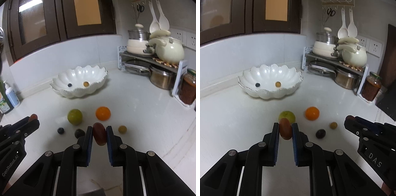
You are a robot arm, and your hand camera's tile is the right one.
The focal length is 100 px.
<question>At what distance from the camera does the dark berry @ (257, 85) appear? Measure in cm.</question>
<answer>The dark berry @ (257, 85) lies at roughly 42.2 cm from the camera.</answer>
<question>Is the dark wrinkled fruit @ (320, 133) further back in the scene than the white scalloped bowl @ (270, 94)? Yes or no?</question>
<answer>no</answer>
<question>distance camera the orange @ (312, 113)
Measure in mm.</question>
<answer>The range from the camera to the orange @ (312, 113) is 294 mm.</answer>
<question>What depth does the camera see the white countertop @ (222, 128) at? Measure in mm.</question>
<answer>Along the camera's viewing axis, the white countertop @ (222, 128) is 230 mm out.</answer>
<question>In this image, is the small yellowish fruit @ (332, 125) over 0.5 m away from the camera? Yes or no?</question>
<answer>no</answer>
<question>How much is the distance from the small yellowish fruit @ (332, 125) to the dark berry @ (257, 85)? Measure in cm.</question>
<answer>Straight-line distance, the small yellowish fruit @ (332, 125) to the dark berry @ (257, 85): 35.2 cm.</answer>
